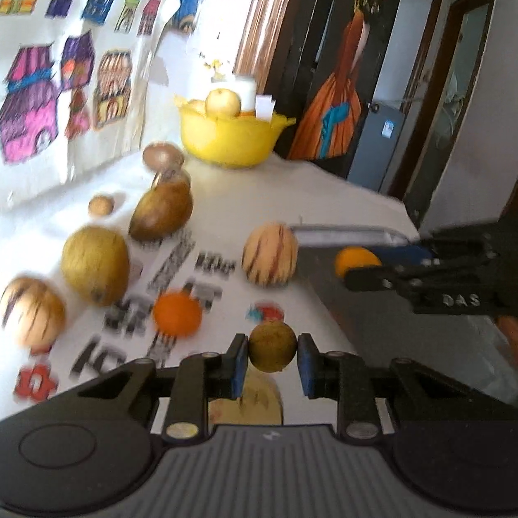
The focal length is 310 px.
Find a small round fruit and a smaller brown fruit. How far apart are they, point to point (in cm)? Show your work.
Small round fruit: pixel (272, 339), depth ≈ 12.8 cm
Smaller brown fruit: pixel (100, 205), depth ≈ 28.7 cm
Offset across the image ≈ 20.8 cm
Depth offset = 28.7 - 12.8 = 15.9 cm
Total distance = √(offset across the image² + depth offset²) = √(20.8² + 15.9²) = 26.2 cm
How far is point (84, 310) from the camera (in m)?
0.193
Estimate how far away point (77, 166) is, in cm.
28.8
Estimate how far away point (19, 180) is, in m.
0.204
